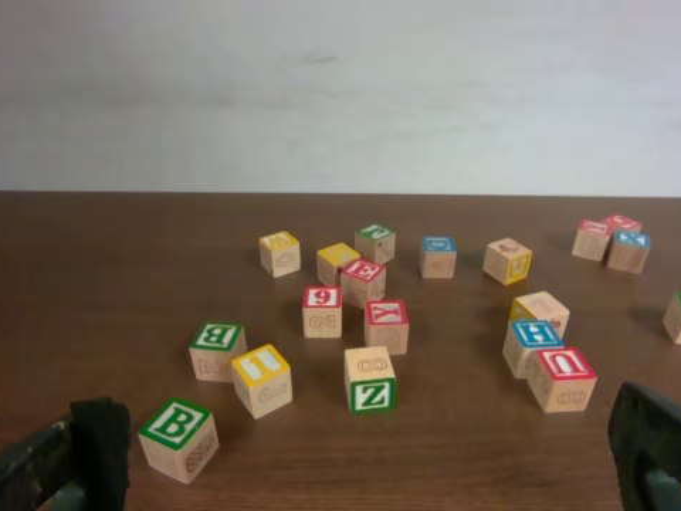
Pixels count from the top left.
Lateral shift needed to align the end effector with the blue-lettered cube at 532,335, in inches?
right by 5.0
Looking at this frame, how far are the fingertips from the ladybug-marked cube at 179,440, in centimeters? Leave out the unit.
19.5
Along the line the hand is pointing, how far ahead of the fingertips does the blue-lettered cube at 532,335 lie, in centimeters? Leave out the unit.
20.1
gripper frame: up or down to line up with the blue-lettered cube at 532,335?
down
